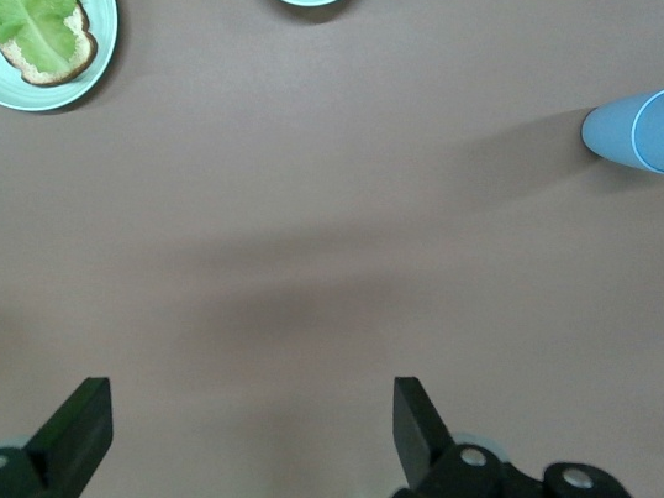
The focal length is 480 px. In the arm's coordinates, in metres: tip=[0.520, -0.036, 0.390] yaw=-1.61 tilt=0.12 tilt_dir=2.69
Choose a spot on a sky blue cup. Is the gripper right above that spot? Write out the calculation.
Sky blue cup: pixel (630, 130)
Going straight down, the gripper lands at: (291, 193)
Offset right in the picture: about 0.310 m
Offset up in the picture: about 0.071 m
Picture right, in the arm's axes = (cos(yaw), sin(yaw)) = (cos(-1.61), sin(-1.61)) = (-0.039, -0.999)
Picture up, in the arm's axes = (-sin(yaw), cos(yaw)) = (0.999, -0.039)
Move = offset right * picture right + offset up * picture up = 0.310 * (-0.039, -0.999) + 0.071 * (0.999, -0.039) = (0.059, -0.312) m
New position = tip + move = (0.520, -0.036) + (0.059, -0.312) = (0.579, -0.348) m
Distance to move = sqrt(0.059^2 + (-0.312)^2) = 0.318 m
Lined up (within 0.02 m)? 0.318 >= 0.02, so no
